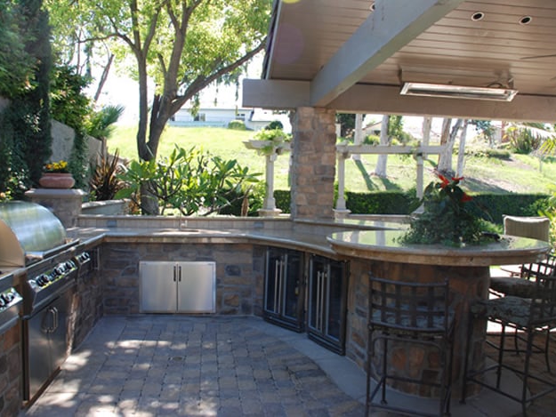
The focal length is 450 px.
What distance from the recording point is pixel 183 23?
35.0 ft

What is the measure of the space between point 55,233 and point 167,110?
8611 millimetres

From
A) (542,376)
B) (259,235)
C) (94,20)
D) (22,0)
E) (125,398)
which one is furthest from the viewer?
(94,20)

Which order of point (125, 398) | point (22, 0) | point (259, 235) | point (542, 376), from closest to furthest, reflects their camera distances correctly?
point (125, 398), point (542, 376), point (259, 235), point (22, 0)

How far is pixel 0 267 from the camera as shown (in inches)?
109

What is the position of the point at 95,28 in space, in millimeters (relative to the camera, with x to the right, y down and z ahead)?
(-4788, -4717, 11770)

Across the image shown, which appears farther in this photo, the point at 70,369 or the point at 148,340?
the point at 148,340

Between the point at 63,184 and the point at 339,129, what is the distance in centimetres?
2014

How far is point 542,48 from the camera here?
15.2 feet

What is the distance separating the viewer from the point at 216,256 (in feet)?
17.2

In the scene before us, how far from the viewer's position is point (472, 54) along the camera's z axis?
4777mm

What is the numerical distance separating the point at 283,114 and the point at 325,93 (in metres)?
20.9

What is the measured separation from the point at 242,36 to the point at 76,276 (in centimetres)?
979

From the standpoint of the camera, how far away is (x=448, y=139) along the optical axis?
1924 cm

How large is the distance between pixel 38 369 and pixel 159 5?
366 inches

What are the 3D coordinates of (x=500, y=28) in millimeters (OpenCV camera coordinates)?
(1972, -1603, 4080)

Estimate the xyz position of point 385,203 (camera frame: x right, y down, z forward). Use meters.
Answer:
(3.77, -0.19, 16.02)

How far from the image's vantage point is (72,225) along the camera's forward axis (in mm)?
5996

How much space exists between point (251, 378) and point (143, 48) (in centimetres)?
989

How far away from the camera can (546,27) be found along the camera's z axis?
4.13m

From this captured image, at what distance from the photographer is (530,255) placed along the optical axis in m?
3.06

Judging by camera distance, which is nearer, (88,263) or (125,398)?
(125,398)
